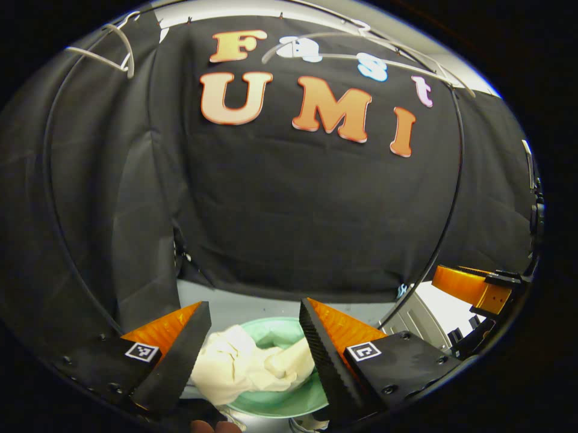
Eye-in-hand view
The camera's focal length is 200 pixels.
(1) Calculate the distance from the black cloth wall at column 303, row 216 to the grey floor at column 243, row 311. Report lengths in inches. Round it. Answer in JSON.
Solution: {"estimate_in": 26}
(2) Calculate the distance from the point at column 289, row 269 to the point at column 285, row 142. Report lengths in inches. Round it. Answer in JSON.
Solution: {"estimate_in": 30}
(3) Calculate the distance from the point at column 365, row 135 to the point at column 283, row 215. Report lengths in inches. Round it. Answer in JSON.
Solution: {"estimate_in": 23}
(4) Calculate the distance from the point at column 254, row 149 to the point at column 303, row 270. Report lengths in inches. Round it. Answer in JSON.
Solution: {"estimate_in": 31}
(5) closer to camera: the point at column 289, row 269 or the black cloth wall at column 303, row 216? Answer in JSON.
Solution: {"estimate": "black cloth wall at column 303, row 216"}
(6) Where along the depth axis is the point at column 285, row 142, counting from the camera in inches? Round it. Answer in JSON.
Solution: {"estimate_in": 29}
